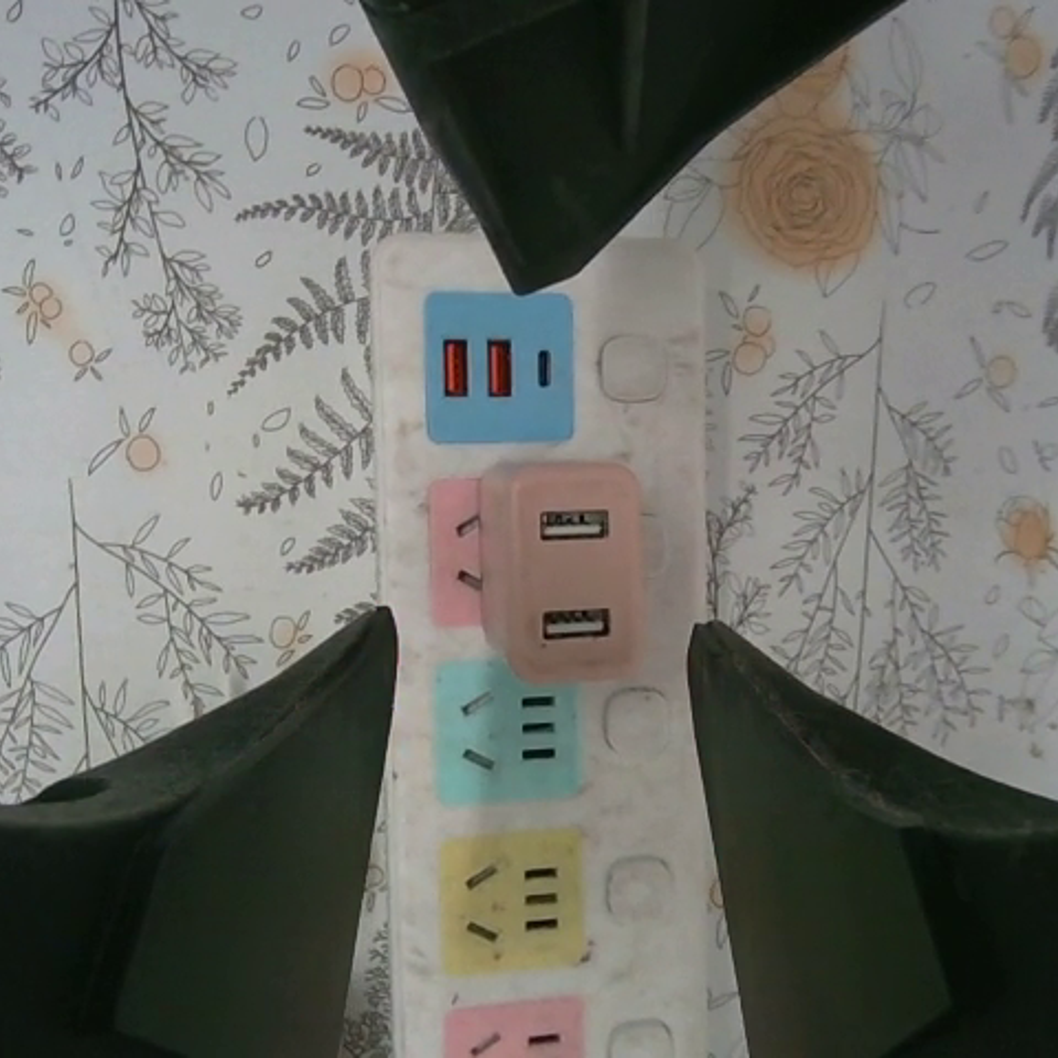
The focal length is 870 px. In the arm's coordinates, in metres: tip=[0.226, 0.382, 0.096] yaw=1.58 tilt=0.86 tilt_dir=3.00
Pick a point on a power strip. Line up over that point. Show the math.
Power strip: pixel (549, 825)
Spot straight below the gripper: (534, 631)
Offset right in the image ≈ 0.012 m
Offset up in the image ≈ -0.053 m
Image right, in the arm's axes = (cos(yaw), sin(yaw)) = (cos(1.58), sin(1.58)) = (-0.009, 1.000)
Image up, in the arm's axes = (-sin(yaw), cos(yaw)) = (-1.000, -0.009)
Move = offset right × image right + offset up × image up = 0.012 × (-0.009, 1.000) + (-0.053) × (-1.000, -0.009) = (0.053, 0.012) m
Goal = tip + move = (0.226, 0.382) + (0.053, 0.012) = (0.279, 0.394) m
Length of the move = √(0.053² + 0.012²) = 0.054 m
Lined up before the move (within 0.02 m)? 0.054 ≥ 0.02, so no
